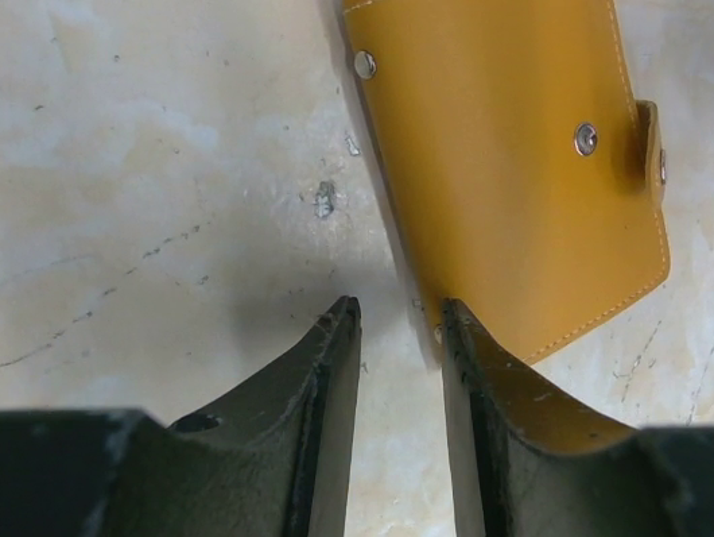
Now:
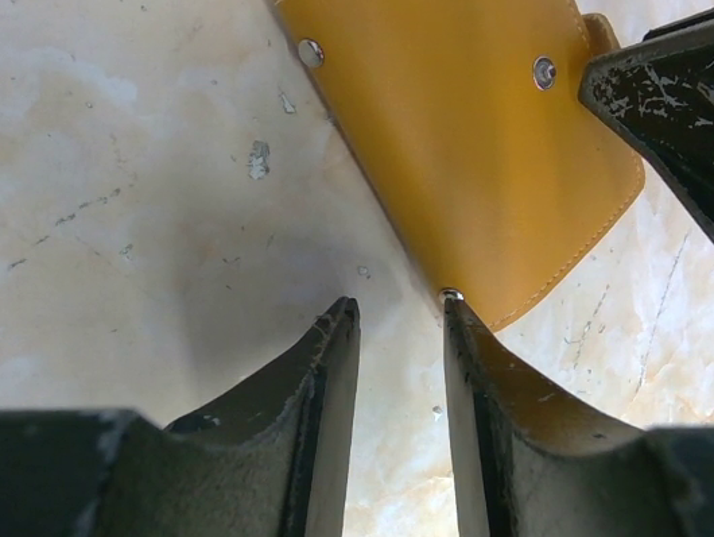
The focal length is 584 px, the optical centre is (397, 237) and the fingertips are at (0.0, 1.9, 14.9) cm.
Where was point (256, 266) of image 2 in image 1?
[318, 297]
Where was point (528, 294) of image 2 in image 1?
[571, 328]
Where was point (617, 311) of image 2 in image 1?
[669, 346]
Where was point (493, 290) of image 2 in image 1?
[531, 319]
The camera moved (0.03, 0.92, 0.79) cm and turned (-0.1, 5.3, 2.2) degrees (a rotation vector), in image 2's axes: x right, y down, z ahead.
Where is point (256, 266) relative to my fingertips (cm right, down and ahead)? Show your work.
In image 1: (318, 297)
Lens distortion: small
Corrected for the turn = (318, 297) rotated by (0.1, -5.3, -2.2) degrees = (265, 301)
Disparity in y = 301 − 266 = 35 px
Pixels from centre = 301 − 237 = 64 px
Depth = (focal length × move down − pixels from centre × move ahead) / disparity = (584 × 0.92 − 64 × 0.79) / 35 = (537.28 − 50.56) / 35 = 486.72 / 35 = 13.9 cm
Right of the camera = (x − centre x) × depth / focal length = (256 − 397) × 13.9 / 584 = -3.4 cm
Down from the camera = (y − centre y) × depth / focal length = (266 − 237) × 13.9 / 584 = 0.7 cm
From the fingertips = (right, down, depth) − fingertips = (-3.4, 0.7, 13.9) − (0.0, 1.9, 14.9) = (-3.4, -1.2, -1.0) cm
Between the fingers? maybe
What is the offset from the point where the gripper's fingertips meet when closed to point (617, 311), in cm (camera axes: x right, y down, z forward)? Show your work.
In image 1: (669, 346)
Lens distortion: small
Corrected for the turn = (669, 346) rotated by (0.1, -5.3, -2.2) degrees = (609, 332)
Disparity in y = 332 − 311 = 21 px
Pixels from centre = 332 − 237 = 95 px
Depth = (focal length × move down − pixels from centre × move ahead) / disparity = (584 × 0.92 − 95 × 0.79) / 21 = (537.28 − 75.05) / 21 = 462.23 / 21 = 22.0 cm
Right of the camera = (x − centre x) × depth / focal length = (617 − 397) × 22.0 / 584 = 8.3 cm
Down from the camera = (y − centre y) × depth / focal length = (311 − 237) × 22.0 / 584 = 2.8 cm
From the fingertips = (right, down, depth) − fingertips = (8.3, 2.8, 22.0) − (0.0, 1.9, 14.9) = (8.3, 0.9, 7.1) cm
Between the fingers? no
